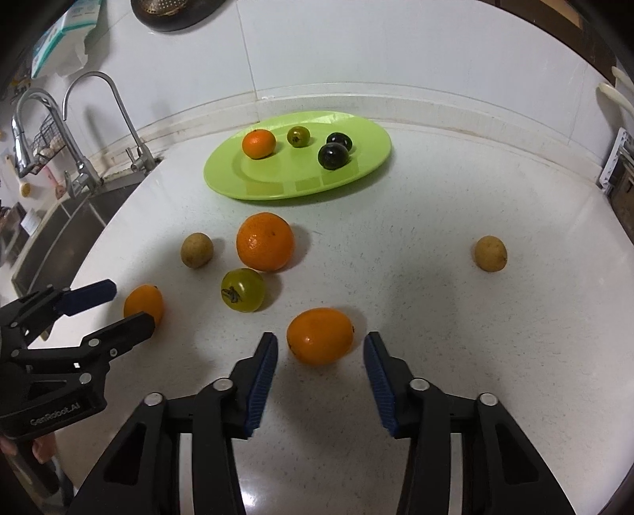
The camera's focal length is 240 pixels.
Tell me how far into the scene the green fruit located at (243, 290) sits, measured from the camera. 0.140 meters.
nearer the camera? the brown fruit located at (197, 250) or the point at (428, 410) The point at (428, 410).
Work out how far the point at (333, 168) is from the camera's viewpoint. 0.225 meters.
Is the point at (407, 187) set back farther from the camera than the point at (204, 241)? Yep.
The point at (307, 421) and the point at (288, 72): which is further from the camera? The point at (288, 72).
Work out how far the point at (218, 276) is from the camera's viewpoint. 0.177 meters.
